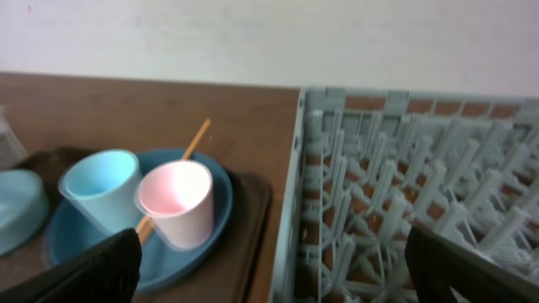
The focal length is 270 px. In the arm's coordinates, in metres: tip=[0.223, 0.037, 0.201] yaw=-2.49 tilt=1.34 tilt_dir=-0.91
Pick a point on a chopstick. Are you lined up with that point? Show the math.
Chopstick: at (145, 226)
Where the gripper would land if it went straight down: below the picture
Gap right in the picture ≈ -0.150 m
Gap up in the picture ≈ 0.141 m
Picture right, in the arm's axes = (cos(yaw), sin(yaw)) = (cos(-2.49), sin(-2.49)) = (-0.795, -0.606)
Picture up, in the arm's axes = (-sin(yaw), cos(yaw)) = (0.606, -0.795)
Move = gap right × picture right + gap up × picture up = -0.150 × (-0.795, -0.606) + 0.141 × (0.606, -0.795) = (0.205, -0.021) m
Goal = tip + move = (0.223, 0.037) + (0.205, -0.021) = (0.428, 0.016) m
Length of the move = √(0.205² + (-0.021)²) = 0.206 m
Lined up (within 0.02 m)? 0.206 ≥ 0.02, so no
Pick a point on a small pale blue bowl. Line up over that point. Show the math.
Small pale blue bowl: at (34, 210)
Where the gripper would land if it went straight down: below the picture
Gap right in the picture ≈ -0.297 m
Gap up in the picture ≈ 0.164 m
Picture right, in the arm's axes = (cos(yaw), sin(yaw)) = (cos(-2.49), sin(-2.49)) = (-0.795, -0.606)
Picture up, in the arm's axes = (-sin(yaw), cos(yaw)) = (0.606, -0.795)
Move = gap right × picture right + gap up × picture up = -0.297 × (-0.795, -0.606) + 0.164 × (0.606, -0.795) = (0.335, 0.050) m
Goal = tip + move = (0.223, 0.037) + (0.335, 0.050) = (0.558, 0.087) m
Length of the move = √(0.335² + 0.050²) = 0.339 m
Already lined up (within 0.02 m)? 0.339 ≥ 0.02, so no
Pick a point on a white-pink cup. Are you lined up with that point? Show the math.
White-pink cup: at (174, 193)
Where the gripper would land if it went straight down: below the picture
Gap right in the picture ≈ -0.115 m
Gap up in the picture ≈ 0.167 m
Picture right, in the arm's axes = (cos(yaw), sin(yaw)) = (cos(-2.49), sin(-2.49)) = (-0.795, -0.606)
Picture up, in the arm's axes = (-sin(yaw), cos(yaw)) = (0.606, -0.795)
Move = gap right × picture right + gap up × picture up = -0.115 × (-0.795, -0.606) + 0.167 × (0.606, -0.795) = (0.193, -0.063) m
Goal = tip + move = (0.223, 0.037) + (0.193, -0.063) = (0.416, -0.026) m
Length of the move = √(0.193² + (-0.063)²) = 0.203 m
Lined up (within 0.02 m)? 0.203 ≥ 0.02, so no
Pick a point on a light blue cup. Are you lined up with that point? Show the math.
Light blue cup: at (98, 184)
Where the gripper would land if it went straight down: below the picture
Gap right in the picture ≈ -0.207 m
Gap up in the picture ≈ 0.174 m
Picture right, in the arm's axes = (cos(yaw), sin(yaw)) = (cos(-2.49), sin(-2.49)) = (-0.795, -0.606)
Picture up, in the arm's axes = (-sin(yaw), cos(yaw)) = (0.606, -0.795)
Move = gap right × picture right + gap up × picture up = -0.207 × (-0.795, -0.606) + 0.174 × (0.606, -0.795) = (0.270, -0.013) m
Goal = tip + move = (0.223, 0.037) + (0.270, -0.013) = (0.493, 0.024) m
Length of the move = √(0.270² + (-0.013)²) = 0.270 m
Lined up (within 0.02 m)? 0.270 ≥ 0.02, so no
